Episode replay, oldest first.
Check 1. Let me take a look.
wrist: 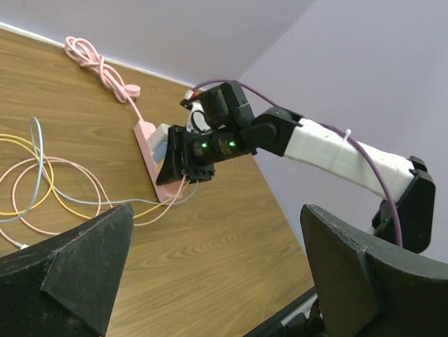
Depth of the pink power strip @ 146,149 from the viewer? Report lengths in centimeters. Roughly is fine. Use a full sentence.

Seen from the camera, the pink power strip @ 146,149 lies at a depth of 66 centimeters.

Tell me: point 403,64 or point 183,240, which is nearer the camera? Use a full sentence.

Between point 183,240 and point 403,64, the nearer to the camera turns out to be point 183,240.

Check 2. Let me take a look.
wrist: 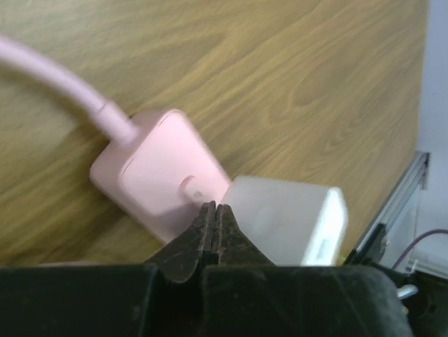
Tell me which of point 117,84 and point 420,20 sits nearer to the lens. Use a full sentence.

Of point 117,84 and point 420,20, nearest the camera position is point 117,84.

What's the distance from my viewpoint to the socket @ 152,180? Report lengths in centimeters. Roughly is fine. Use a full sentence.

The socket @ 152,180 lies at roughly 13 centimeters from the camera.

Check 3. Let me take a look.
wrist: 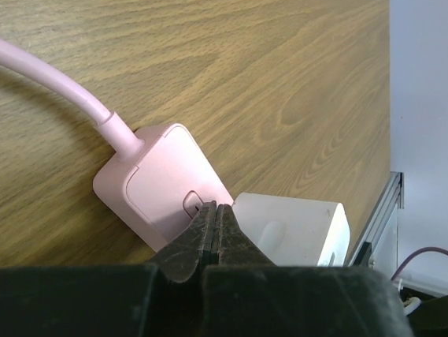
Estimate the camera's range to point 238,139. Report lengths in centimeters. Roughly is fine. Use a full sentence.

Point 238,139 is at a depth of 21 centimeters.

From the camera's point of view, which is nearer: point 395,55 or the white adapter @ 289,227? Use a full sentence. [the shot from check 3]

Out of point 395,55 and the white adapter @ 289,227, closest to the camera is the white adapter @ 289,227.

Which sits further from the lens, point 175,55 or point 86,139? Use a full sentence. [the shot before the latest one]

Of point 86,139 and point 175,55, the one with the larger depth is point 175,55.

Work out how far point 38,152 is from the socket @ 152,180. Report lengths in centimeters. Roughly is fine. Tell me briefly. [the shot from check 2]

Straight-line distance, point 38,152 to the socket @ 152,180: 5 centimeters.

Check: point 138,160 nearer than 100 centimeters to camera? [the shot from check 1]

Yes

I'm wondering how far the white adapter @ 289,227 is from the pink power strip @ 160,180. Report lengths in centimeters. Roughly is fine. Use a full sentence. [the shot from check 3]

Going straight from the pink power strip @ 160,180 to the white adapter @ 289,227 covers 6 centimeters.

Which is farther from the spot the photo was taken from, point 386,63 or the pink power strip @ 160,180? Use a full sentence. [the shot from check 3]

As for point 386,63 and the pink power strip @ 160,180, the farther away is point 386,63.

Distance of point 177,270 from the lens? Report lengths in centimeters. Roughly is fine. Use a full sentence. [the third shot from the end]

The scene depth at point 177,270 is 56 centimeters.

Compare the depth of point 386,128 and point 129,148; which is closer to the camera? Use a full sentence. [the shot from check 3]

Of point 386,128 and point 129,148, the shallower in depth is point 129,148.

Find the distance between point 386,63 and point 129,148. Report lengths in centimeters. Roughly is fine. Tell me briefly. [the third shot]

Straight-line distance, point 386,63 to point 129,148: 51 centimeters.

